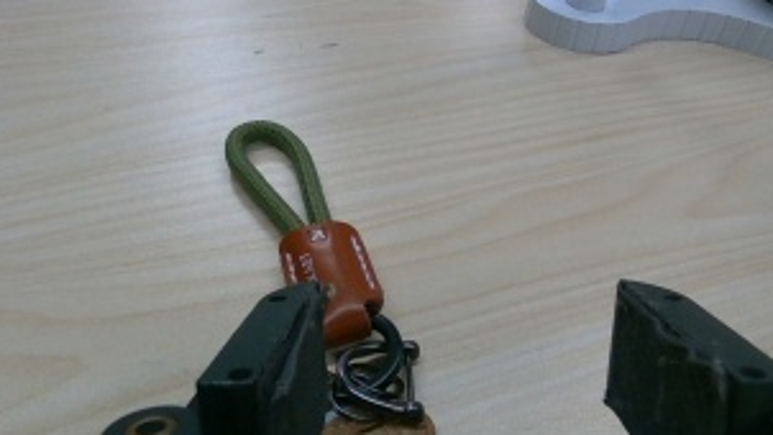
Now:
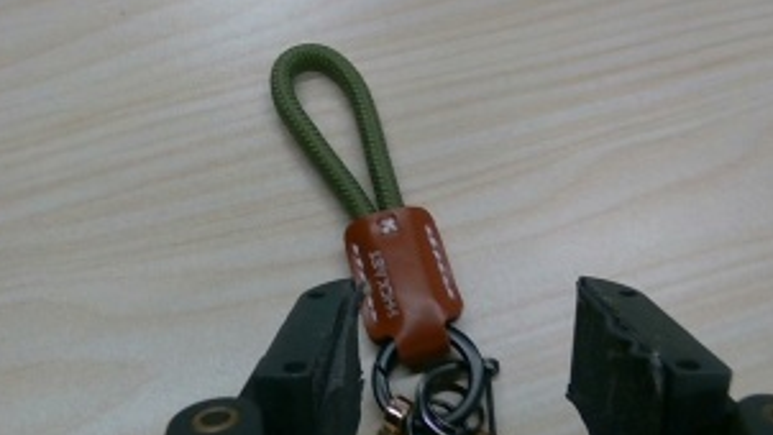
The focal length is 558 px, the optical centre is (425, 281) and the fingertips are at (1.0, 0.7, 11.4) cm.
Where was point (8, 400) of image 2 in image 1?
out of view
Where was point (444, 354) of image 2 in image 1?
[366, 336]
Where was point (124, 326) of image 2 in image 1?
[65, 327]
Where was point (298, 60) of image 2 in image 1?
[250, 131]
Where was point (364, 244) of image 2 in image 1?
[295, 250]
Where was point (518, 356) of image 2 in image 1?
[437, 346]
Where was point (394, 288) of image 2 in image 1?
[321, 281]
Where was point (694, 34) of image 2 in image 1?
[582, 119]
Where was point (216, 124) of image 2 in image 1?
[176, 179]
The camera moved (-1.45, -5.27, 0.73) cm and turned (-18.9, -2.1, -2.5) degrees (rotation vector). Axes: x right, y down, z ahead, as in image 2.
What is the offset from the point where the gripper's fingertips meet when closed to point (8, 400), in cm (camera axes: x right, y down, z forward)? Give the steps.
Match in image 1: out of view, so can't triangulate
Depth ≈ 13.3 cm
Right of the camera ≈ -10.1 cm
Down from the camera ≈ 2.9 cm
Offset = (right, down, depth) − fingertips = (-10.1, 2.9, 13.3) − (1.0, 0.7, 11.4) = (-11.1, 2.2, 1.9) cm
Would closing now pinch that exact spot? no
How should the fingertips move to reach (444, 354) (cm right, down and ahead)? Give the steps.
Match in image 1: (366, 336)
Lens distortion: small
With the camera's turn undone = (366, 336) rotated by (18.9, 2.1, 2.5) degrees = (387, 147)
Disparity in y = 147 − 354 = -207 px
Pixels from centre = 147 − 281 = -134 px
Depth = (focal length × move down − pixels from centre × move ahead) ÷ disparity = (558 × (-5.27) − (-134) × 0.73) ÷ (-207) = (-2940.66 − (-97.82)) ÷ (-207) = -2842.84 ÷ (-207) = 13.7 cm
Right of the camera = (x − centre x) × depth ÷ focal length = (444 − 425) × 13.7 ÷ 558 = 0.5 cm
Down from the camera = (y − centre y) × depth ÷ focal length = (354 − 281) × 13.7 ÷ 558 = 1.8 cm
Offset = (right, down, depth) − fingertips = (0.5, 1.8, 13.7) − (1.0, 0.7, 11.4) = (-0.5, 1.1, 2.3) cm
Would closing now pinch that exact spot? no
